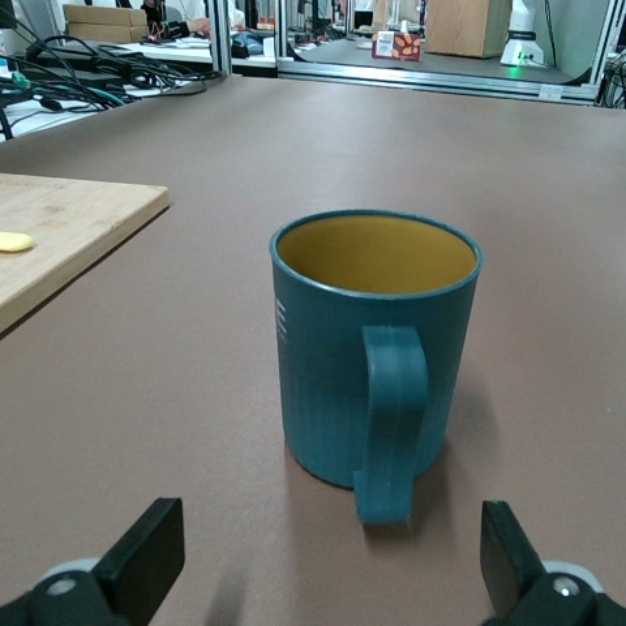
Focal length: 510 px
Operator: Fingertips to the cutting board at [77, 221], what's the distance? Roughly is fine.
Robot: 352 millimeters
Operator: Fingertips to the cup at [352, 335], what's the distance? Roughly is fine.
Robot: 57 millimeters
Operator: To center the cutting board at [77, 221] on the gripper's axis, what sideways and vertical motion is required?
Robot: left: 221 millimeters and up: 119 millimeters
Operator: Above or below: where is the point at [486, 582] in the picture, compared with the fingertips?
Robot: below
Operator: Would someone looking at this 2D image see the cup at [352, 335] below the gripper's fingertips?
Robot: no
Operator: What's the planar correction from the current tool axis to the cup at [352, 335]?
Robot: right: 6 millimeters and up: 56 millimeters
